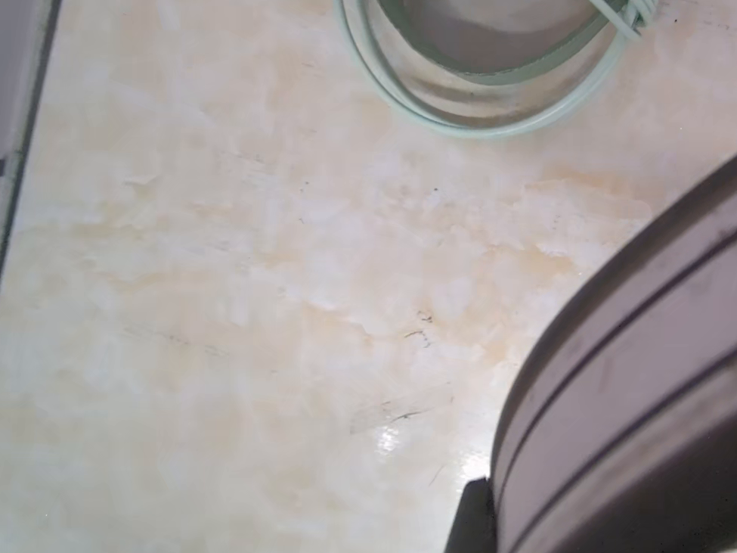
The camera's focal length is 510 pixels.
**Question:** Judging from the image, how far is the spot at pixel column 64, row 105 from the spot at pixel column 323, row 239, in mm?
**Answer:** 198 millimetres.

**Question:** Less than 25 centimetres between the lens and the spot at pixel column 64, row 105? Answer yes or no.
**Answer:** No.

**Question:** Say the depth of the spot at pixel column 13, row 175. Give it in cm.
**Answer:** 47.4 centimetres.

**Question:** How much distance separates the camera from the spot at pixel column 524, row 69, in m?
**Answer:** 0.271 metres.

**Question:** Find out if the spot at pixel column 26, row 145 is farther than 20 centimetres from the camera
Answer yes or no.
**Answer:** Yes.

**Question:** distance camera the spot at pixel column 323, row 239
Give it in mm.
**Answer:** 342 millimetres.

